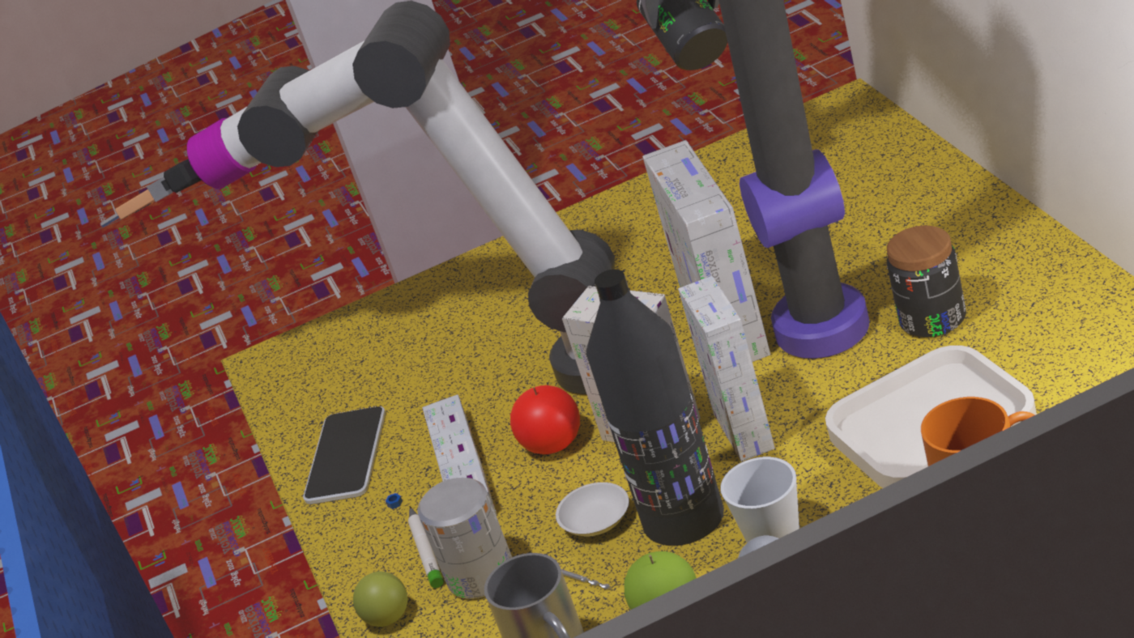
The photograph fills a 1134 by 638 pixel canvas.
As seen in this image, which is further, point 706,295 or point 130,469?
point 130,469

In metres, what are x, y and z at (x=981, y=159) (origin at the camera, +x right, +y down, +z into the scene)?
(0.519, -0.200, 2.370)

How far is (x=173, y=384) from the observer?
3.69 meters

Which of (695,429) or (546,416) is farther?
(546,416)

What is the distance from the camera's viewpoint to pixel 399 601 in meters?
1.95

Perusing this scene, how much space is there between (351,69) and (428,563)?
539 mm

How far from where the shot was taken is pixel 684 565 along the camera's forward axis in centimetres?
184.4

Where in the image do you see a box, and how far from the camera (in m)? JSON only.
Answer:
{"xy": [726, 367], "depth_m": 1.968}

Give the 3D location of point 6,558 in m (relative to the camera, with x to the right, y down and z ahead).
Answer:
(-0.503, 0.215, 1.697)

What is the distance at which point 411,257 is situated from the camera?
3549 millimetres

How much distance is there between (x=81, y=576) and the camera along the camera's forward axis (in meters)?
2.01

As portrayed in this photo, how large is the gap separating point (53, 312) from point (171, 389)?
1.700 feet

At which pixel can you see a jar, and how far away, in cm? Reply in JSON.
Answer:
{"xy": [925, 282], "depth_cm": 207.3}

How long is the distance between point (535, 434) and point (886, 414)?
38.3cm

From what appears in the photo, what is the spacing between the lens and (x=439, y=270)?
2521mm

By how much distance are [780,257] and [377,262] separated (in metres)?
1.86

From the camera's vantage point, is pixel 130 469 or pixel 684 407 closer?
pixel 684 407

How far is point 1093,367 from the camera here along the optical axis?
2.01 m

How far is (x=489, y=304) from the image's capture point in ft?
7.95
